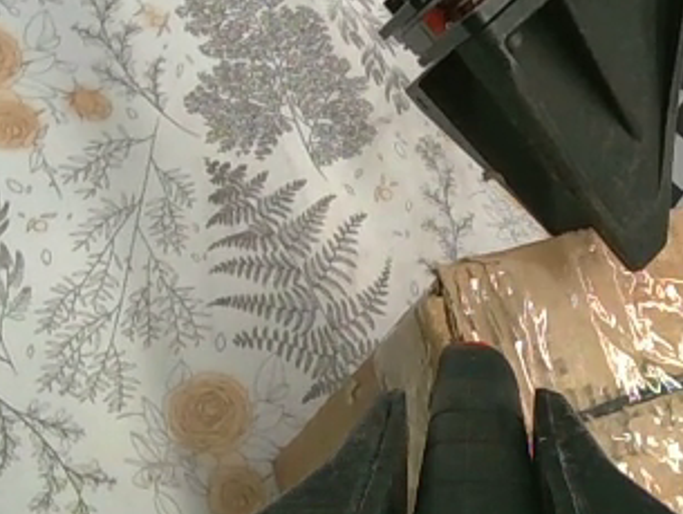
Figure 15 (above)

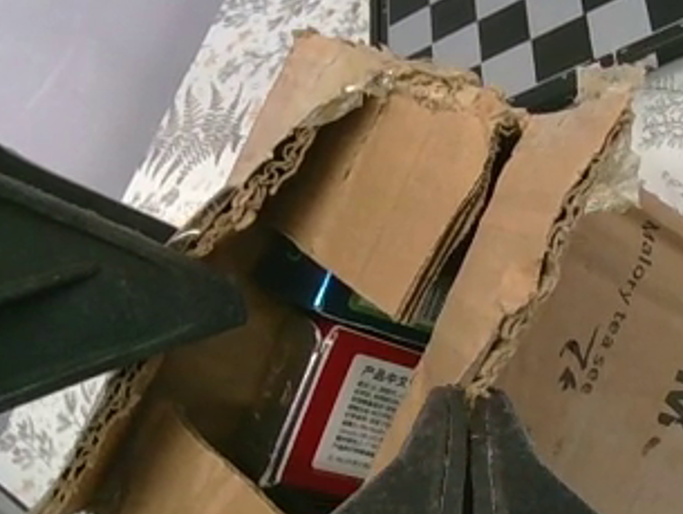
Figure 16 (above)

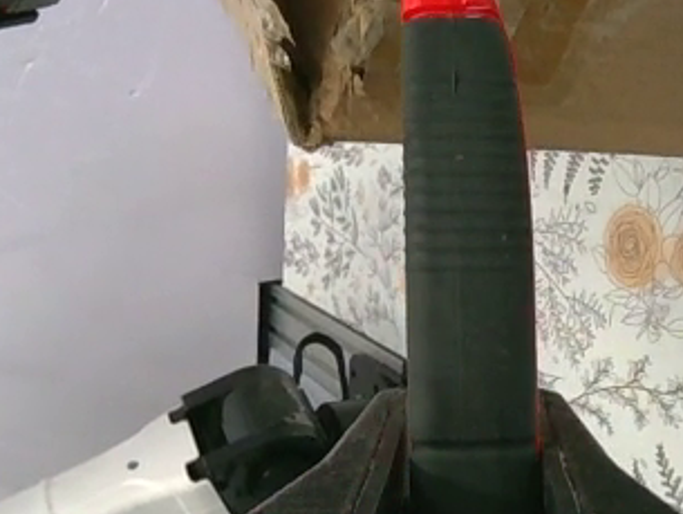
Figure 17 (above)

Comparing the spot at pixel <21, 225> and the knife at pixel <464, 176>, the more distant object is the spot at pixel <21, 225>.
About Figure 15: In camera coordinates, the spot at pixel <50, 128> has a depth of 47.0 centimeters.
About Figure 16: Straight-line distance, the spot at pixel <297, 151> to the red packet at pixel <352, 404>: 7.5 centimeters.
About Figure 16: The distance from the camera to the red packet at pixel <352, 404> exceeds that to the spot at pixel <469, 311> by 7.0 centimeters.
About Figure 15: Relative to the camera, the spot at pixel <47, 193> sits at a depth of 45.5 centimeters.
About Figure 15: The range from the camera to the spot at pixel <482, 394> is 14.6 centimeters.
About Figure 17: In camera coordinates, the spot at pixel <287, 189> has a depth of 81.9 centimeters.
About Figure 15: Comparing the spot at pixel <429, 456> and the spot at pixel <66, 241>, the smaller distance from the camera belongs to the spot at pixel <429, 456>.
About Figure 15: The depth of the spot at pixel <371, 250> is 48.8 centimeters.
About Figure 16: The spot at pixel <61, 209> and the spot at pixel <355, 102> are 7.3 centimeters apart.
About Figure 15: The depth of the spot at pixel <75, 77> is 48.6 centimeters.
